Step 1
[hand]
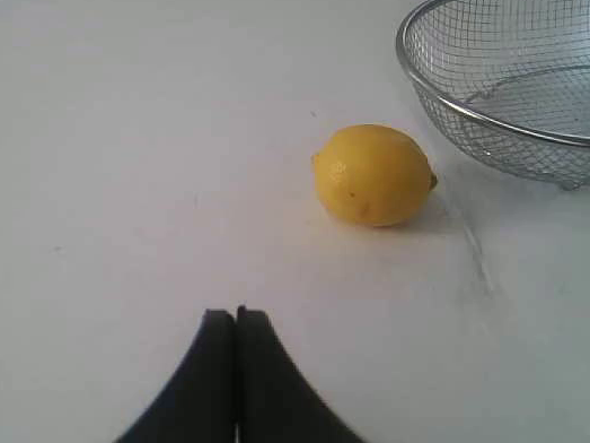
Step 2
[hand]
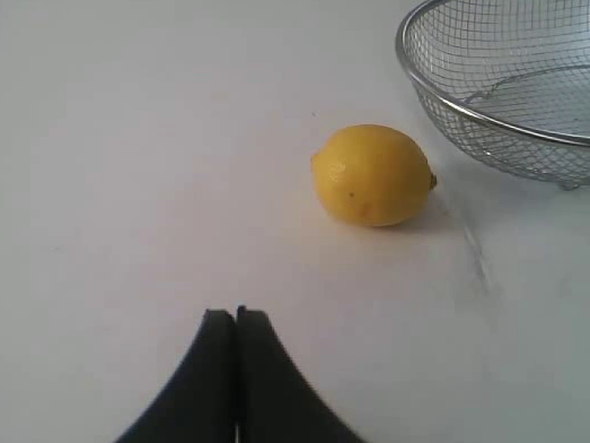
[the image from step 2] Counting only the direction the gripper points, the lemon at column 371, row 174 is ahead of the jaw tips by 16.5 cm.
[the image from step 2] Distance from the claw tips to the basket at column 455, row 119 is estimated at 23.5 cm.
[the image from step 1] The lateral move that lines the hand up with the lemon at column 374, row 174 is 7.2 cm to the right.
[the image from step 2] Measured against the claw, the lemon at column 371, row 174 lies right.
